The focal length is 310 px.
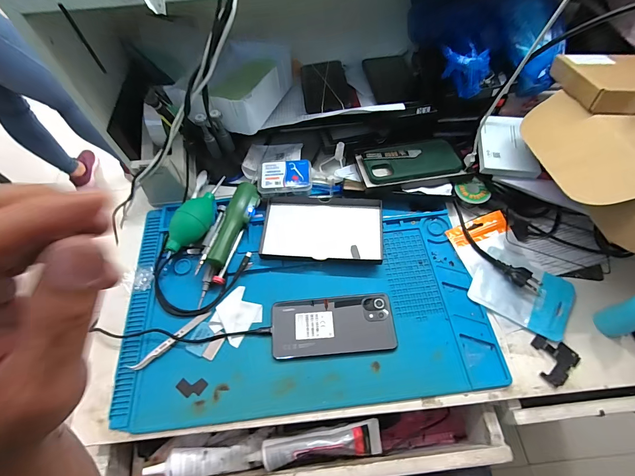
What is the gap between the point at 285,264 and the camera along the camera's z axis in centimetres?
45.3

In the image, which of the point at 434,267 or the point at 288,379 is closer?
the point at 288,379

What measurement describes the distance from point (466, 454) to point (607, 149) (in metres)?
0.379

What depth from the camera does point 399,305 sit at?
42.1cm

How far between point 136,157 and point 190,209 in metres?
0.151

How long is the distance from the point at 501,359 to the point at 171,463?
1.354ft

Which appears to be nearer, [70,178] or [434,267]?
[434,267]

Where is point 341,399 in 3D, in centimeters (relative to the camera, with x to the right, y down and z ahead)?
(2.9, 19.4, 37.3)

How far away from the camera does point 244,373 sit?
386 mm

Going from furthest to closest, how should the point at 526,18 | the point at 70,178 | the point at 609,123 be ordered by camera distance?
the point at 70,178 → the point at 526,18 → the point at 609,123

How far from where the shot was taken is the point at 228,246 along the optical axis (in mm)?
443

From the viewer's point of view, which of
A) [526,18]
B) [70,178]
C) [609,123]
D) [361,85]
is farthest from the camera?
[70,178]

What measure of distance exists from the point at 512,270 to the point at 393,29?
1.540 ft

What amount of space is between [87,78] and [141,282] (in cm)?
29.2

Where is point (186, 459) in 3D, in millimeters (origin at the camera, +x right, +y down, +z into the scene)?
(-154, 262, 367)

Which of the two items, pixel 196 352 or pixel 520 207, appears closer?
pixel 196 352

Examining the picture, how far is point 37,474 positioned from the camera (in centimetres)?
17.9

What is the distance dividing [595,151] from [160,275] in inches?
22.43

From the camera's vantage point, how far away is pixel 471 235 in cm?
46.8

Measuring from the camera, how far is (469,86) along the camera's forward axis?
436mm

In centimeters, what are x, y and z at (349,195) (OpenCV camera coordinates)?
(5.0, -6.7, 49.4)

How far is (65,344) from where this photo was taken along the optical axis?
125 millimetres

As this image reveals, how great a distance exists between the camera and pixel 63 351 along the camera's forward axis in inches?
4.91
